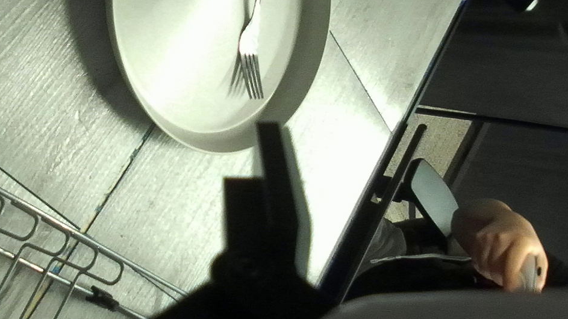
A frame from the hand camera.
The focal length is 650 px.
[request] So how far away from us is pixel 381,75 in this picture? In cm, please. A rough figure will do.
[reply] It's roughly 77 cm from the lens.
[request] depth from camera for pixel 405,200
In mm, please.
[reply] Around 1421 mm.
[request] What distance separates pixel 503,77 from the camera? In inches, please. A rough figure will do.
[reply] Roughly 63 in from the viewpoint.
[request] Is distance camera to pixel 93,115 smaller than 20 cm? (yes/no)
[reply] no
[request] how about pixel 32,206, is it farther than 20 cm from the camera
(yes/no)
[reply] yes
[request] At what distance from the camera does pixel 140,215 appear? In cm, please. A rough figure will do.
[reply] Roughly 52 cm from the viewpoint.
